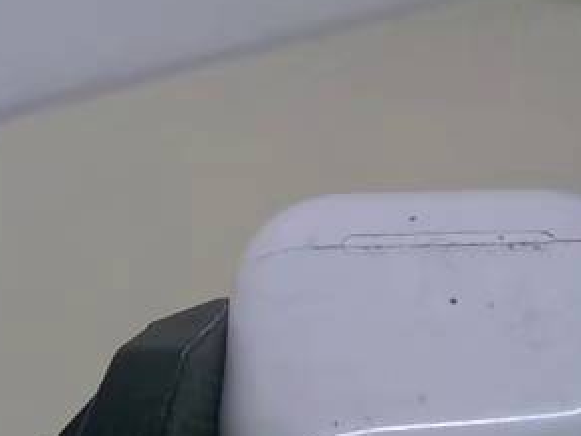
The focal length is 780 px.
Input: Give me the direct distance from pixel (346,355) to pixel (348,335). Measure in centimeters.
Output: 0.3 centimeters
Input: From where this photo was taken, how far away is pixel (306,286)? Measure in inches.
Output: 3.6 inches
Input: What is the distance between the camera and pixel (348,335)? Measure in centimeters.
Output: 8.4 centimeters
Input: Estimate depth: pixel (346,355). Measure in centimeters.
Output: 8.3 centimeters
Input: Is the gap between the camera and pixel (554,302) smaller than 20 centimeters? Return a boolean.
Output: True
